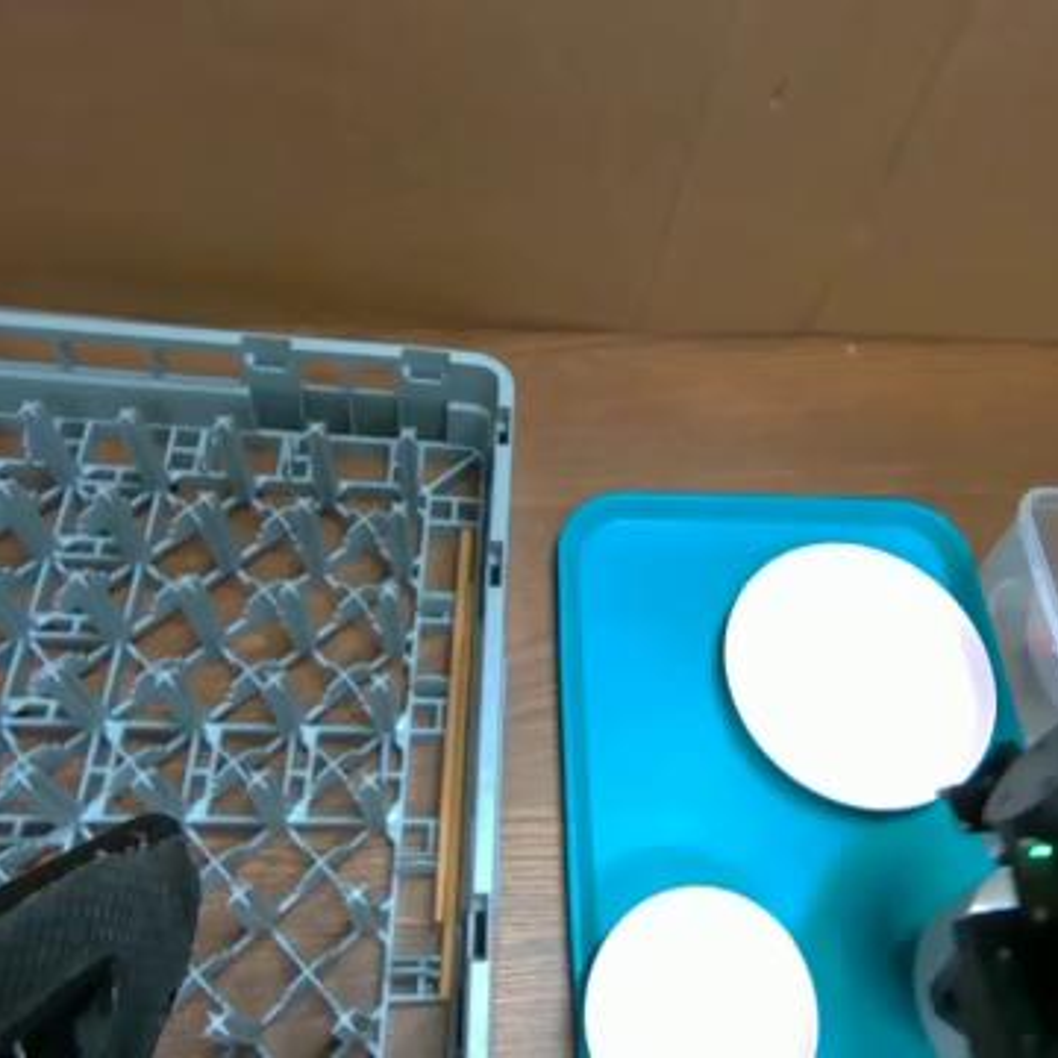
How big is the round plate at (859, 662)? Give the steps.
Real size ≈ 17.7 cm
Edges: (861, 548), (861, 806)
Size in the image = 806 - 548 = 258 px
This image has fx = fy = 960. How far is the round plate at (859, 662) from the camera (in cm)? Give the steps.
Distance from the camera = focal length · real size / size in the image = 960 · 17.7 / 258 = 65.9 cm
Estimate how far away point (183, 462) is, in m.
0.622
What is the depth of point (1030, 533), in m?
0.613
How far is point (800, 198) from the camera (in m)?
0.665
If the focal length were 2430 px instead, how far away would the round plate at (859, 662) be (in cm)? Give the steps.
Distance from the camera = focal length · real size / size in the image = 2430 · 17.7 / 258 = 166.7 cm
